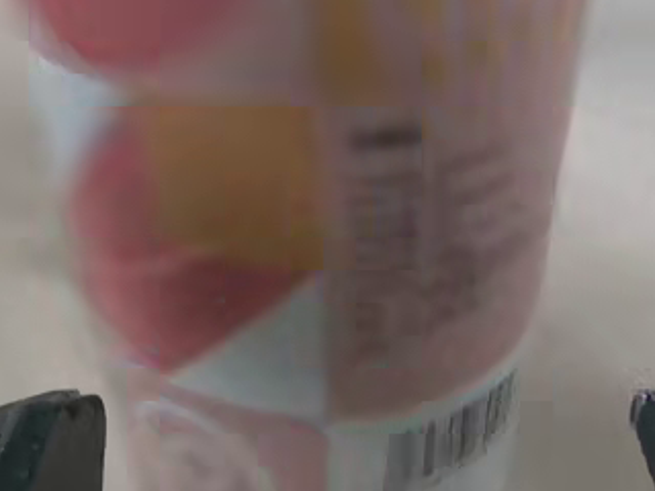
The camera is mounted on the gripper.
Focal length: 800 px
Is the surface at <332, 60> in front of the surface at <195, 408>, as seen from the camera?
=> Yes.
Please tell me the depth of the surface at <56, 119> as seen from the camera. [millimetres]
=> Looks like 92 mm.
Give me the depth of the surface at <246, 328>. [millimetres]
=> Its depth is about 92 mm.
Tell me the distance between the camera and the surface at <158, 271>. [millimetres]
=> I'd estimate 92 mm.
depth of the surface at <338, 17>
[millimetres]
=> The depth is 72 mm.
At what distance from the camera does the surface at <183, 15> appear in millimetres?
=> About 74 mm from the camera.
